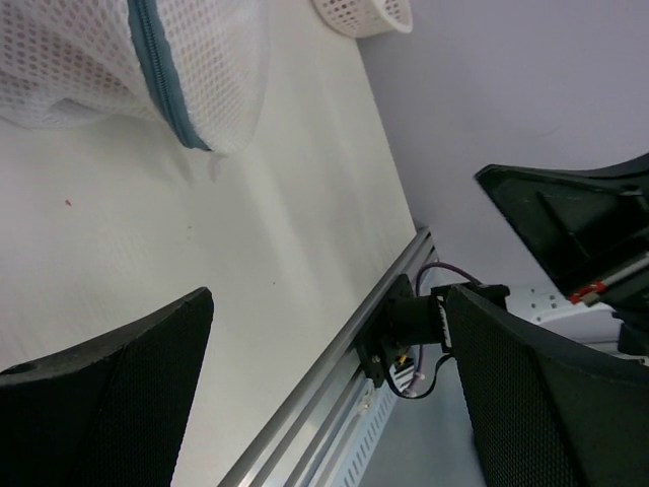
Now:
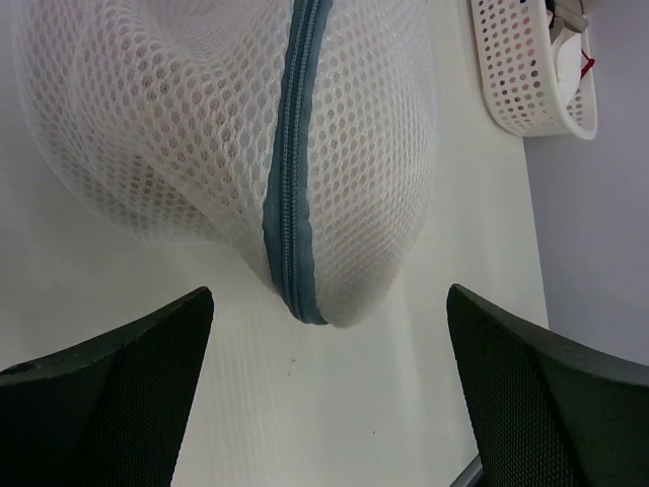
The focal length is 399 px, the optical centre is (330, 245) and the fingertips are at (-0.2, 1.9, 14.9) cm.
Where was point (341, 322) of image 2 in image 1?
[217, 141]
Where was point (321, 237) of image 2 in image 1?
[178, 55]
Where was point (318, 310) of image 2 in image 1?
[193, 128]
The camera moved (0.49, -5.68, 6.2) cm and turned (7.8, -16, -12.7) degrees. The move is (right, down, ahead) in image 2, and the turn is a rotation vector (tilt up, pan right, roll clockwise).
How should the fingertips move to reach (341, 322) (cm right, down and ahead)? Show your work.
Match in image 1: (217, 141)
Lens distortion: small
Corrected for the turn = (217, 141) rotated by (-7.8, 16, 12.7) degrees = (350, 191)
Disparity in y = 191 - 322 = -131 px
Pixels from centre = 191 - 245 = -54 px
Depth = (focal length × move down - pixels from centre × move ahead) / disparity = (399 × (-5.68) - (-54) × 6.2) / (-131) = (-2266.32 - (-334.8)) / (-131) = -1931.52 / (-131) = 14.7 cm
Right of the camera = (x - centre x) × depth / focal length = (341 - 330) × 14.7 / 399 = 0.4 cm
Down from the camera = (y - centre y) × depth / focal length = (322 - 245) × 14.7 / 399 = 2.8 cm
Offset = (right, down, depth) - fingertips = (0.4, 2.8, 14.7) - (-0.2, 1.9, 14.9) = (0.6, 0.9, -0.2) cm
Between the fingers? yes
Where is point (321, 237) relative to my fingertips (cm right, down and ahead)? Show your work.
Match in image 1: (178, 55)
Lens distortion: small
Corrected for the turn = (178, 55) rotated by (-7.8, 16, 12.7) degrees = (335, 111)
Disparity in y = 111 - 237 = -126 px
Pixels from centre = 111 - 245 = -134 px
Depth = (focal length × move down - pixels from centre × move ahead) / disparity = (399 × (-5.68) - (-134) × 6.2) / (-126) = (-2266.32 - (-830.8)) / (-126) = -1435.52 / (-126) = 11.4 cm
Right of the camera = (x - centre x) × depth / focal length = (321 - 330) × 11.4 / 399 = -0.3 cm
Down from the camera = (y - centre y) × depth / focal length = (237 - 245) × 11.4 / 399 = -0.2 cm
Offset = (right, down, depth) - fingertips = (-0.3, -0.2, 11.4) - (-0.2, 1.9, 14.9) = (-0.1, -2.1, -3.5) cm
Between the fingers? no
